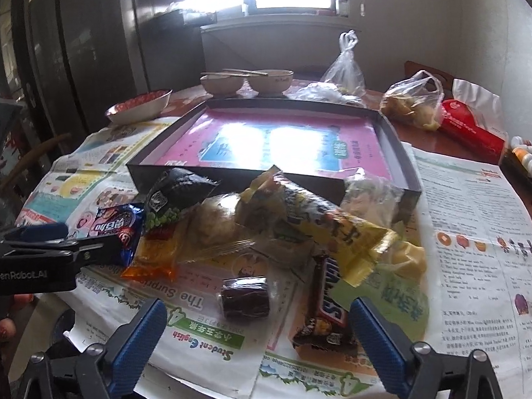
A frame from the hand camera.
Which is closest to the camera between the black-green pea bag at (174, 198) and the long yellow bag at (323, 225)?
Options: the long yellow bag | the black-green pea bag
the long yellow bag
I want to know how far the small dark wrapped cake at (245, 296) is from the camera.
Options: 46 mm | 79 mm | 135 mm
135 mm
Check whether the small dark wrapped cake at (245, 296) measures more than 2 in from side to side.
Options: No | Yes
No
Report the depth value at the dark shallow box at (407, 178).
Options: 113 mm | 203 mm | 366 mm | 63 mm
203 mm
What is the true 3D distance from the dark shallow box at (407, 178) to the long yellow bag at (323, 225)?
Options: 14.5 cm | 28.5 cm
14.5 cm
